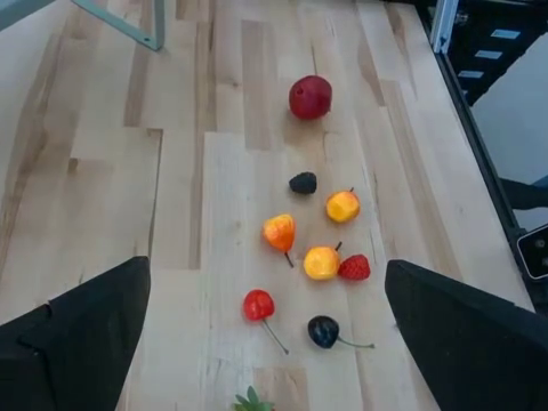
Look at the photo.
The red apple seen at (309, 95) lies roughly 320 mm from the fingertips.
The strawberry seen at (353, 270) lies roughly 237 mm from the fingertips.
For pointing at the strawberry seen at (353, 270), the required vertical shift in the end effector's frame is down.
